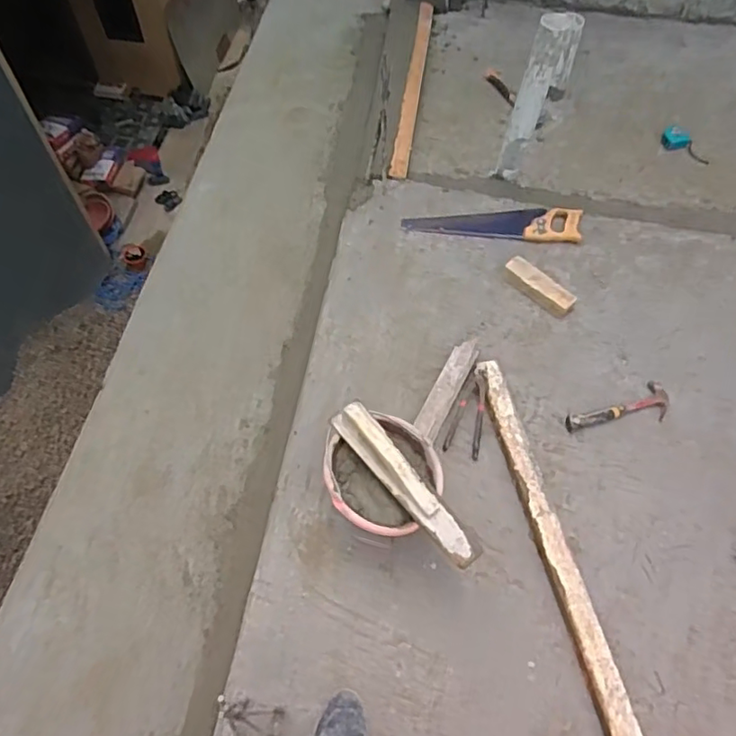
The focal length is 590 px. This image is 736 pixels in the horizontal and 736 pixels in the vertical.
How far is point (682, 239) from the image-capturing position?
181.0cm

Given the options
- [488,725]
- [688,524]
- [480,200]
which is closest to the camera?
[488,725]

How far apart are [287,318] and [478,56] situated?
148.6 centimetres

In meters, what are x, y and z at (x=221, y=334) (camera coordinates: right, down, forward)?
(-0.405, -0.093, 1.622)

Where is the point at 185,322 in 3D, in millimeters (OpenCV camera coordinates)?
(-510, -127, 1637)

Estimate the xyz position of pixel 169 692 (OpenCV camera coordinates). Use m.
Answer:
(-0.396, 0.647, 1.167)

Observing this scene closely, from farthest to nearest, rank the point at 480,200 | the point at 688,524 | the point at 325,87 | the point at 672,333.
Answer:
the point at 325,87
the point at 480,200
the point at 672,333
the point at 688,524

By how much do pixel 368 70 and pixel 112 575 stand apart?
193.9cm

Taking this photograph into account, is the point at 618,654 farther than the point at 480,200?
No

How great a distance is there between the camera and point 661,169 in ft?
6.752

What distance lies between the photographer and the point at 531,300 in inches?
65.32

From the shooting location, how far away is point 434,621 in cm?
120.7

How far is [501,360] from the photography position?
158.0cm

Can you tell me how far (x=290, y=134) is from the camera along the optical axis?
6.597ft

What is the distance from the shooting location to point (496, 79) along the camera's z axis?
2.175 meters

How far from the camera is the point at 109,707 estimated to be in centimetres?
116.6

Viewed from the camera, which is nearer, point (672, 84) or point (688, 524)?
point (688, 524)

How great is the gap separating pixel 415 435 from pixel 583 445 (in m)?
0.465

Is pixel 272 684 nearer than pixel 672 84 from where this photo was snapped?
Yes

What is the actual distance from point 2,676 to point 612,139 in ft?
7.785

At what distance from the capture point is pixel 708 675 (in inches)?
46.60

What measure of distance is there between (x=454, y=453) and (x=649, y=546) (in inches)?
18.82

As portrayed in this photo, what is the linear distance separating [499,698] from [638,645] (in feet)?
1.034
